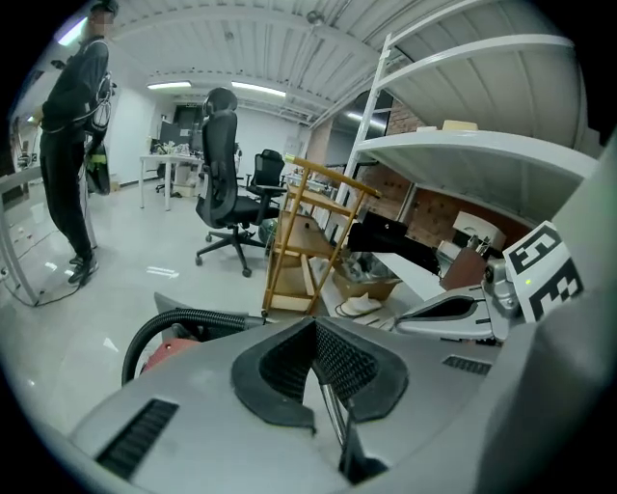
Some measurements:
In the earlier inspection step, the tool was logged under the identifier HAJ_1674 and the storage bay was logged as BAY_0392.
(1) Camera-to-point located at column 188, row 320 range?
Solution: The point located at column 188, row 320 sits about 9.4 inches away.
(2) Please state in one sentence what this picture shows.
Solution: The picture shows a fisheye view from a gripper-mounted camera of a bright indoor workspace with a person standing at the left, black office chairs, a wooden frame and white shelving.
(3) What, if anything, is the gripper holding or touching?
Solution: The gripper does not appear to be holding any object.
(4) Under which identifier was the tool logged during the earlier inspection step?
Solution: The identifier was HAJ_1674.
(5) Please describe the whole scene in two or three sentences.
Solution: The scene is an indoor workspace with a glossy pale floor, a white ceiling with bright lights, and a person in dark clothing standing at the left. Black office chairs and a white table are visible towards the back, while a yellowish-brown wooden frame and a white shelving unit stand towards the right. Grey gripper parts with dark ridged pads fill the foreground, and a black and white patterned marker is visible at the right.
